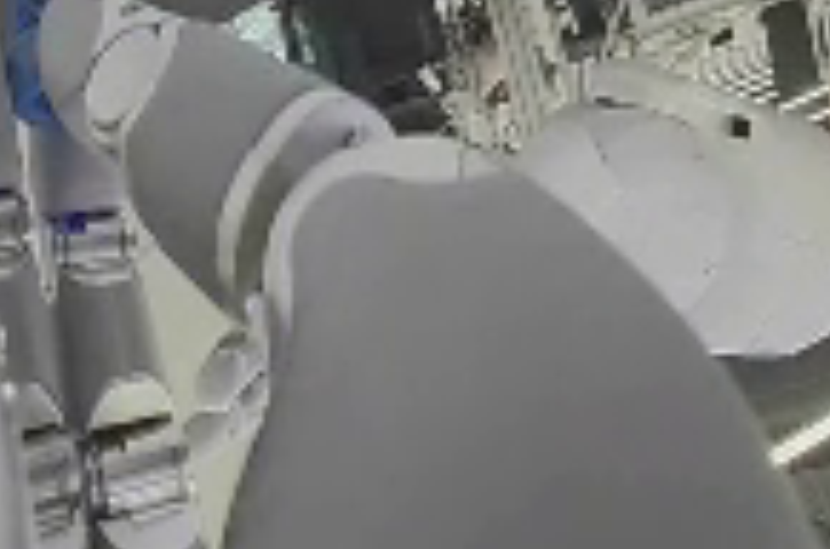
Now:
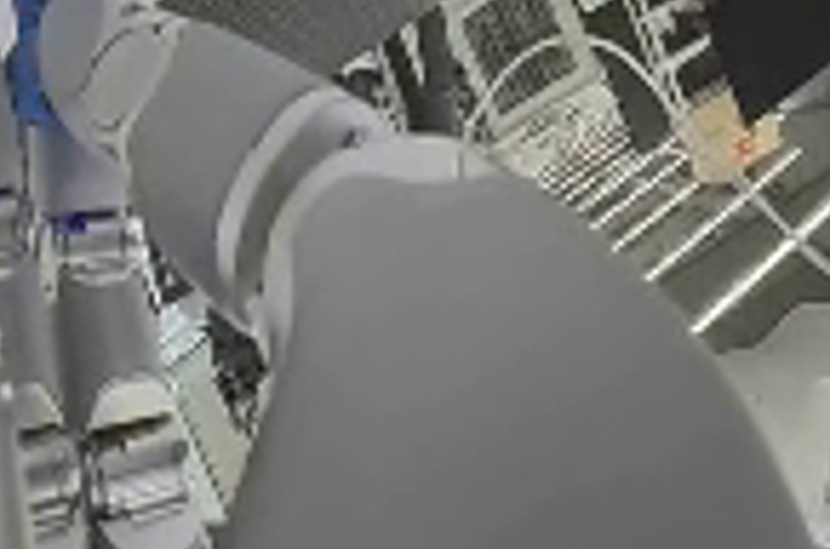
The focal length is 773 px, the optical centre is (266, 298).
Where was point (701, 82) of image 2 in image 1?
out of view
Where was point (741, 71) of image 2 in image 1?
out of view
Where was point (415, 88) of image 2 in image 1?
out of view
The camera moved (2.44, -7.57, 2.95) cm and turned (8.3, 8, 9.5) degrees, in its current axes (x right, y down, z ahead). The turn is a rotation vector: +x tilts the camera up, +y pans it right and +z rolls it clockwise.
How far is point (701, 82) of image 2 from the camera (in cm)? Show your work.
Match in image 1: out of view, so can't triangulate
Estimated depth ≈ 285.9 cm
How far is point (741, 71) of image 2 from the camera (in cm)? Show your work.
Match in image 1: out of view, so can't triangulate
Estimated depth ≈ 235.2 cm
